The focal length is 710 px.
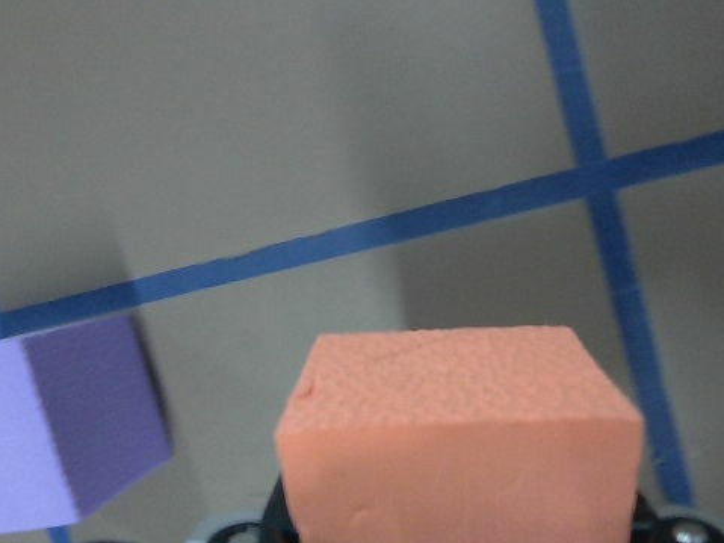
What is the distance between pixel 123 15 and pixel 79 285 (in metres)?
0.101

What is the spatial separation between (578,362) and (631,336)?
10.6 cm

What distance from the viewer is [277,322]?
258mm

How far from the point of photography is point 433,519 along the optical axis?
11.1 centimetres

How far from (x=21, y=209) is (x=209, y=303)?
8.5 cm

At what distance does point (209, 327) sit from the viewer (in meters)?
0.266

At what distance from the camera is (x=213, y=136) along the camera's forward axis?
258 millimetres

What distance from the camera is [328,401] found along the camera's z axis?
12.0cm

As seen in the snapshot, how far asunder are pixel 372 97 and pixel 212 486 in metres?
0.157

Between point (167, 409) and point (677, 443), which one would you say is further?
point (167, 409)

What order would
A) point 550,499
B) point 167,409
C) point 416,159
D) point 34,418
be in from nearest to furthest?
point 550,499 < point 34,418 < point 416,159 < point 167,409

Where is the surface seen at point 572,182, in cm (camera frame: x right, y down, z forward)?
(6.8, -2.9, 22.6)

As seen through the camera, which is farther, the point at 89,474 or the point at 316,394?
the point at 89,474

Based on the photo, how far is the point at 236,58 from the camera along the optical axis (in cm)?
25.3

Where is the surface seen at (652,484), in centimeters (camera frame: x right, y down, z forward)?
(9.6, 7.1, 22.8)

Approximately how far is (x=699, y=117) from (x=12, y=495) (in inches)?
9.50

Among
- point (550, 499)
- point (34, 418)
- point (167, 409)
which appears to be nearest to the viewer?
point (550, 499)

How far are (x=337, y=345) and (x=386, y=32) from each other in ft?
0.434

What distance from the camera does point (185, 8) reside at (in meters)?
0.257

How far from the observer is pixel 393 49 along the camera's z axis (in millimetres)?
238

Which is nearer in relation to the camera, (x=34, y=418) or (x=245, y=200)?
(x=34, y=418)

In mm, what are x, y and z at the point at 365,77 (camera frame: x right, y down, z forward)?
(1, -65, 241)

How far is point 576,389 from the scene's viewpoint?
4.62 inches
